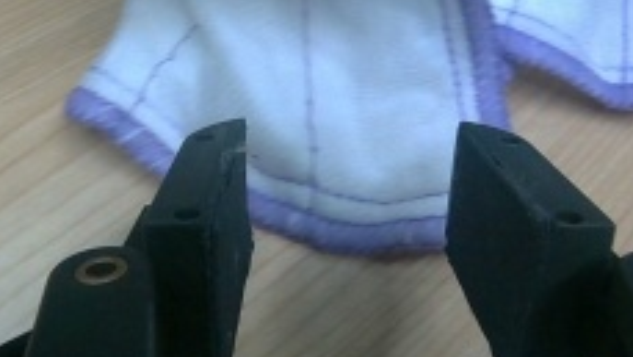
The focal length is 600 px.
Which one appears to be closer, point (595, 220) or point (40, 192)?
point (595, 220)

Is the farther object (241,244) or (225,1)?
(225,1)

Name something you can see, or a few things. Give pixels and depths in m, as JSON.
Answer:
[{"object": "white cloth", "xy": [360, 29], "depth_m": 0.136}]

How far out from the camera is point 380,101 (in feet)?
0.440

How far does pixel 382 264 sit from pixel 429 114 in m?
0.034

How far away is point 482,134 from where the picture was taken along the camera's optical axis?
94mm

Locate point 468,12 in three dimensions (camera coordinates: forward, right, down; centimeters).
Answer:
(12.9, 3.3, -3.6)

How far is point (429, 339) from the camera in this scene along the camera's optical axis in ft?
0.387

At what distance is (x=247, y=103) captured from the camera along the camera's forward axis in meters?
0.126

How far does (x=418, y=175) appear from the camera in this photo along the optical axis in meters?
0.128

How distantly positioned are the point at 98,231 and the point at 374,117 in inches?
2.52

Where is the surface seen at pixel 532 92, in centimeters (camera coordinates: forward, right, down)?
(14.8, 5.3, -2.1)

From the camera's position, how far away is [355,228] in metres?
0.124

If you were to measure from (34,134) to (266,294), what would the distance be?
0.216 feet

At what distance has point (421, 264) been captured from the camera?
125mm

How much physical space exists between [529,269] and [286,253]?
2.32 inches

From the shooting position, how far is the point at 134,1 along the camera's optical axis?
0.465 ft
